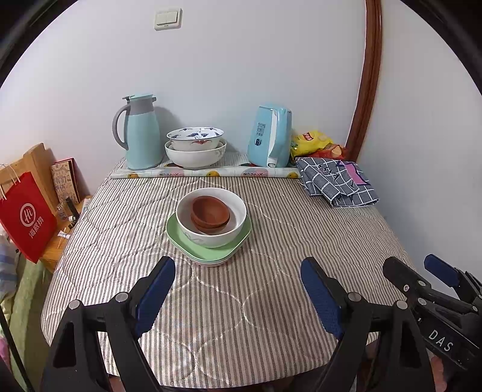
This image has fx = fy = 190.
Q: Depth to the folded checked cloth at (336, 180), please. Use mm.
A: Approximately 530 mm.
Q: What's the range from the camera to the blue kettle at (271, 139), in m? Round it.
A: Approximately 0.53 m.
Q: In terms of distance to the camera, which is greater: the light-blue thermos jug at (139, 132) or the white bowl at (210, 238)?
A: The light-blue thermos jug.
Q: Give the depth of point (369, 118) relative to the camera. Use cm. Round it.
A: Approximately 59 cm.
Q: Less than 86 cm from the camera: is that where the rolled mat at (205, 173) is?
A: Yes.
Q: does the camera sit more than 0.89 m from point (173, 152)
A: No.
